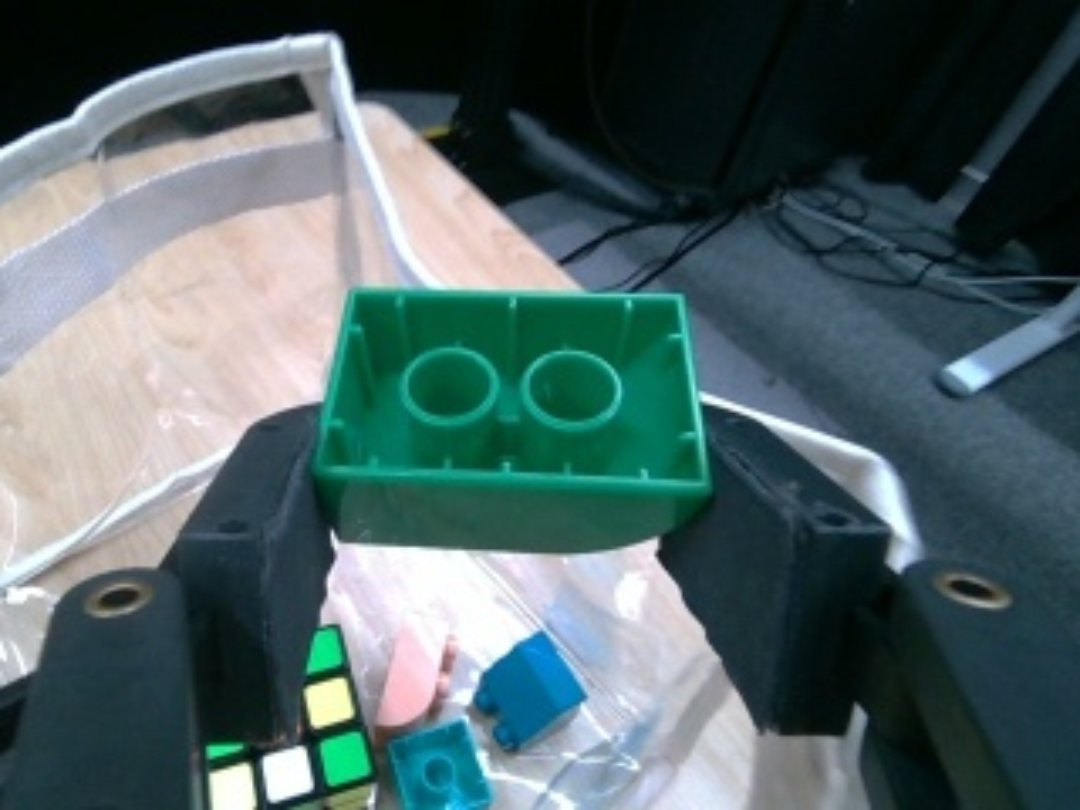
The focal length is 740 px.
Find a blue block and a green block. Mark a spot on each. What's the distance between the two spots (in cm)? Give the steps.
Blue block: pixel (531, 693), depth ≈ 28.7 cm
Green block: pixel (531, 447), depth ≈ 8.8 cm
Offset across the image ≈ 11.1 cm
Depth offset = 28.7 - 8.8 = 19.9 cm
Distance = √(offset across the image² + depth offset²) = √(11.1² + 19.9²) = 22.8 cm
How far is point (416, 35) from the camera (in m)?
1.44
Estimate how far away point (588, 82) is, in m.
1.48
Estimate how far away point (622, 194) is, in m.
1.60
